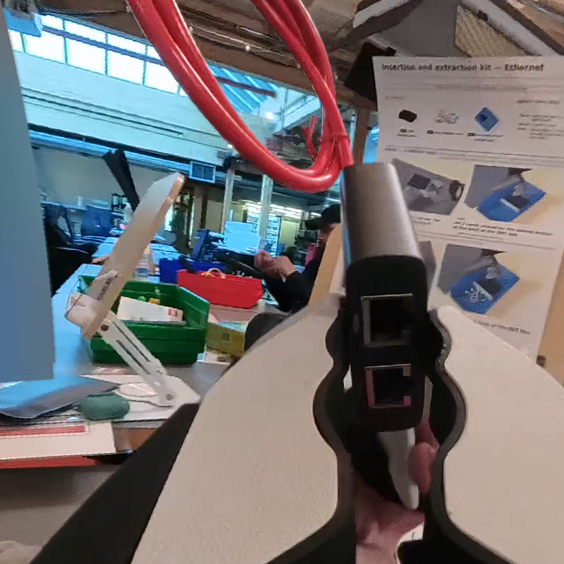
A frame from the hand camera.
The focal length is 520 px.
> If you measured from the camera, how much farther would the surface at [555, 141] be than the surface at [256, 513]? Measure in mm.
522 millimetres
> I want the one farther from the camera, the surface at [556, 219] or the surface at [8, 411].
The surface at [8, 411]
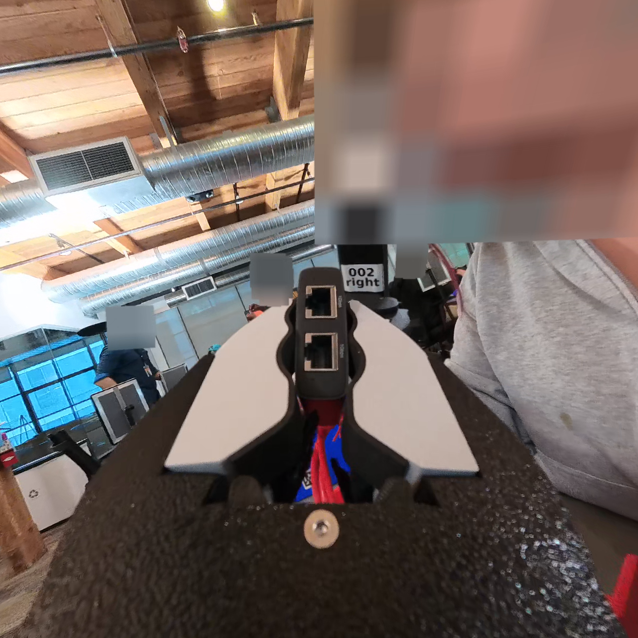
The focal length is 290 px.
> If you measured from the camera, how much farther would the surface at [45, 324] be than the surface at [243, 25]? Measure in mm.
1507 millimetres
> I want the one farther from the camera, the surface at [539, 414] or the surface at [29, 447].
The surface at [29, 447]
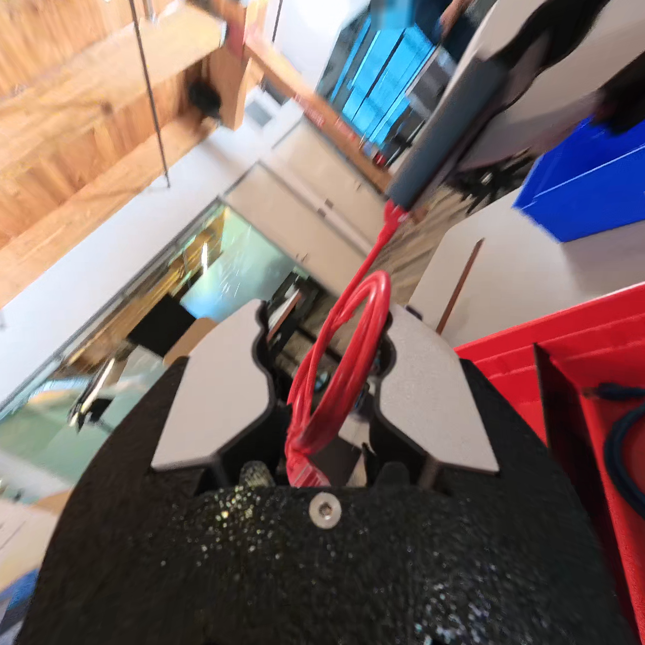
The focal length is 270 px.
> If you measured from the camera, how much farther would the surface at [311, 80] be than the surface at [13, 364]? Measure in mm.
1481 millimetres
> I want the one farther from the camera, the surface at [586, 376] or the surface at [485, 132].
The surface at [586, 376]
